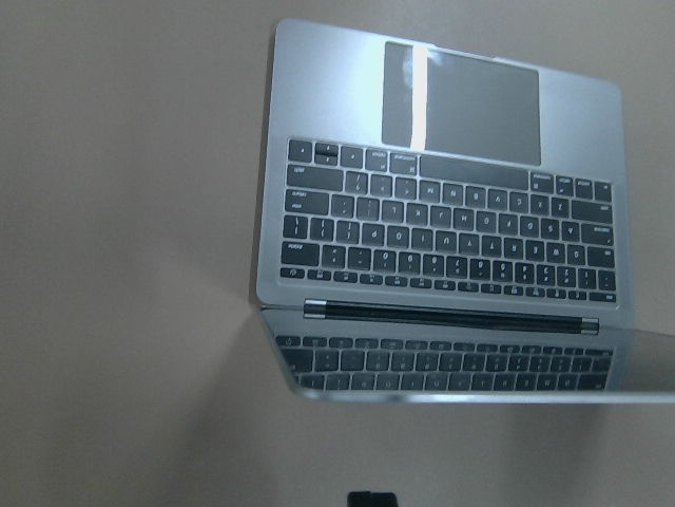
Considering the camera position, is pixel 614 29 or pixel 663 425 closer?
pixel 663 425

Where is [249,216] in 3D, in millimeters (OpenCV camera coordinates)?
(-63, -29, 348)

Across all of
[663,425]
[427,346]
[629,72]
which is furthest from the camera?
[629,72]

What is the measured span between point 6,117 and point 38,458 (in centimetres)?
21.9

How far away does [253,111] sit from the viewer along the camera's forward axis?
14.22 inches

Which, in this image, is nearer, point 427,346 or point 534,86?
point 427,346

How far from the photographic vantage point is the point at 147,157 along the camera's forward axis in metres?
0.338

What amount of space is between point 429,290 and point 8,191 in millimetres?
292

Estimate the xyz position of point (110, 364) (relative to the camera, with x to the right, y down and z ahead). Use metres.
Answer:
(-0.146, 0.069, 0.313)

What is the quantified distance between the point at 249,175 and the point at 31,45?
17.0 cm

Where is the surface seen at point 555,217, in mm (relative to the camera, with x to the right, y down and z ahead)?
(176, -32, 398)

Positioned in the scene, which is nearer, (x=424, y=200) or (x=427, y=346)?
(x=427, y=346)

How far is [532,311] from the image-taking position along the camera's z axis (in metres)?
0.380

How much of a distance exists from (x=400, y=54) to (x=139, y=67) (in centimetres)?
19.5

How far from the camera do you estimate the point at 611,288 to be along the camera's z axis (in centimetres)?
40.0

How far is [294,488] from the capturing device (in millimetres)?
328

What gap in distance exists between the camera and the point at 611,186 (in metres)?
0.418

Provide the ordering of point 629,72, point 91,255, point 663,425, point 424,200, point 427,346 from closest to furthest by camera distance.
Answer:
point 427,346
point 91,255
point 424,200
point 663,425
point 629,72

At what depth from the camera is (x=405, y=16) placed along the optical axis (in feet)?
1.325

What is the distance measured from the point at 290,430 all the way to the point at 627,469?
273 millimetres

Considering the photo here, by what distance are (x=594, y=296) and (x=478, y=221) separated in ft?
0.379

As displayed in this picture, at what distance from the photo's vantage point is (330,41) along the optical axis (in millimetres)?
375

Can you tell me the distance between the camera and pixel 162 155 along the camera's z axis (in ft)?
1.119
